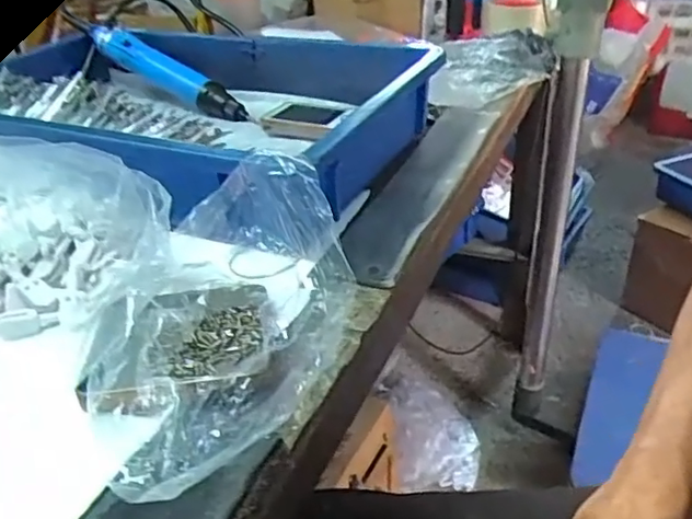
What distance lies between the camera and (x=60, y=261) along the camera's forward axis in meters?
0.446

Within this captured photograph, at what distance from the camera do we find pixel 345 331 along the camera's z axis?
390 millimetres

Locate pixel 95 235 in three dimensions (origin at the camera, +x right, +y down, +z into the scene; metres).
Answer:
(-0.174, -0.016, 0.460)

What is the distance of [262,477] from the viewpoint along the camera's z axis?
289 mm

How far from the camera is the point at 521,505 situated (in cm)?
44.6

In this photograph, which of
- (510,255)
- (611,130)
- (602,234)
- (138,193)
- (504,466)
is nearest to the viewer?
(138,193)

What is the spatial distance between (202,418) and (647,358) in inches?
40.27

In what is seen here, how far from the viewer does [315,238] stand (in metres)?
0.403

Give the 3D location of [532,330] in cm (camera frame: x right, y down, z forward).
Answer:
(30.2, 11.4, 107.3)

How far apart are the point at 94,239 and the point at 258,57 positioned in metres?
0.359

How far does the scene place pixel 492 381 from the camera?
1.350m

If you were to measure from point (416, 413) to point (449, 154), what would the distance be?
2.040 feet

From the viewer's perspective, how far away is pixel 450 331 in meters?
1.522

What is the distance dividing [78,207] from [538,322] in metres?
0.767

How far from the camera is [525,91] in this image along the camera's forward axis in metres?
0.764

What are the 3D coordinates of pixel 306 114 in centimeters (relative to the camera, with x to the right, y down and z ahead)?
(-4.0, -14.6, 66.8)

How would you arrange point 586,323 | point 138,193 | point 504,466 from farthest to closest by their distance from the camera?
point 586,323, point 504,466, point 138,193

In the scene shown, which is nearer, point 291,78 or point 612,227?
point 291,78

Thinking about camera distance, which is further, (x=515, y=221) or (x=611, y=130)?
(x=611, y=130)

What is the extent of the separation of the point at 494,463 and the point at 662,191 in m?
0.729

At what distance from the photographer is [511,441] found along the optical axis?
1.219 m

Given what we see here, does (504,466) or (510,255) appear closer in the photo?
(504,466)

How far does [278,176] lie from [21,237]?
0.178 metres
